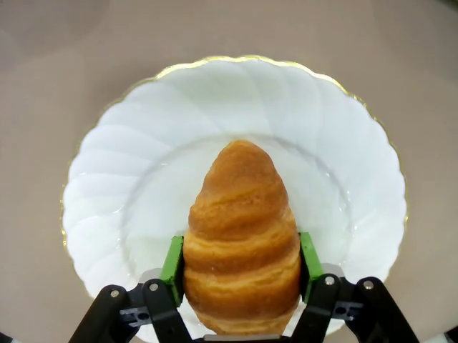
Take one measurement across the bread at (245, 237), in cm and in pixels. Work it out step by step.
Actual size ≈ 5.8 cm
Endpoints: (184, 237), (298, 237)
Size in the image = 298 - 184 = 114 px
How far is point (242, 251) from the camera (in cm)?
11.5
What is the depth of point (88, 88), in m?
0.129
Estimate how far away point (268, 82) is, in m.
0.117
